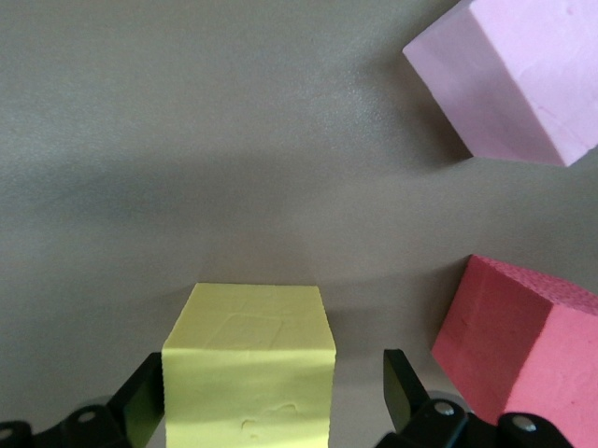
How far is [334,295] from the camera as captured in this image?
0.190 m

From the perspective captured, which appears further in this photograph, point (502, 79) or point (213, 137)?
point (213, 137)

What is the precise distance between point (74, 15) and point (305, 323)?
16.2cm

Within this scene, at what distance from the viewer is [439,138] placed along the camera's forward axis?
0.175 metres

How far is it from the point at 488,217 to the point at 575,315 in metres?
0.064

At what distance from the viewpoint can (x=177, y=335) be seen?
0.436 ft

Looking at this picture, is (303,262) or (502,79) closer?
(502,79)

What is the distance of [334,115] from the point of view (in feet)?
0.553

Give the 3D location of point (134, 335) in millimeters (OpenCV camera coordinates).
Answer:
(-87, 57, 186)

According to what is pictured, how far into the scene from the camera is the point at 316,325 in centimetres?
14.6

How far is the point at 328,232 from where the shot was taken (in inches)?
7.14

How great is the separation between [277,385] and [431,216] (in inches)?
4.41

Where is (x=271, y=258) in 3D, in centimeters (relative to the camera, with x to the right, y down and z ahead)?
(-1.5, 1.6, 18.2)

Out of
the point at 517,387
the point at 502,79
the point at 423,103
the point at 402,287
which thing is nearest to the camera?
the point at 502,79

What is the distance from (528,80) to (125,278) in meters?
0.187

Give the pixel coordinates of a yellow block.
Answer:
(247, 369)

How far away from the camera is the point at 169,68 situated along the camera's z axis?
0.159 metres

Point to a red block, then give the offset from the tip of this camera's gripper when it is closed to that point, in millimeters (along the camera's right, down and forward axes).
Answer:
[523, 336], offset (100, -15, -20)

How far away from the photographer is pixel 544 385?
0.142 metres
